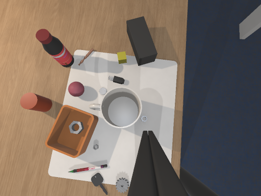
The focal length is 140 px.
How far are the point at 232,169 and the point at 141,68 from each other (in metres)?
1.20

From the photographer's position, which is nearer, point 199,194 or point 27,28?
point 27,28

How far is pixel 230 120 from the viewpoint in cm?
117.6

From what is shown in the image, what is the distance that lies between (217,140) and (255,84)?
0.61 meters

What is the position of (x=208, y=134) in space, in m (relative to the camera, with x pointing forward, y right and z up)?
(1.153, 0.631, -0.296)

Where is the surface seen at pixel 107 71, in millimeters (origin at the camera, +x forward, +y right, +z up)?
(433, -69, 82)

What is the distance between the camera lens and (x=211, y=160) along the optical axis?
3.659 ft

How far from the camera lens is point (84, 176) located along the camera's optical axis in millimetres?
375

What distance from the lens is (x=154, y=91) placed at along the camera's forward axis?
16.58 inches

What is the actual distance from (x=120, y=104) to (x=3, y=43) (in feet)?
1.39

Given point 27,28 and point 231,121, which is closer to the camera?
point 27,28

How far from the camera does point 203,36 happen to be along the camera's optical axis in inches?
52.24

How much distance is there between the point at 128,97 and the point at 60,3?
0.40 m

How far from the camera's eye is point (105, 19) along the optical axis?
0.47m

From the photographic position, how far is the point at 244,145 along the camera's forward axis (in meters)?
1.14

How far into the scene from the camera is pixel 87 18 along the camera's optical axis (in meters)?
0.47

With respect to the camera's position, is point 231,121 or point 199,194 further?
point 231,121
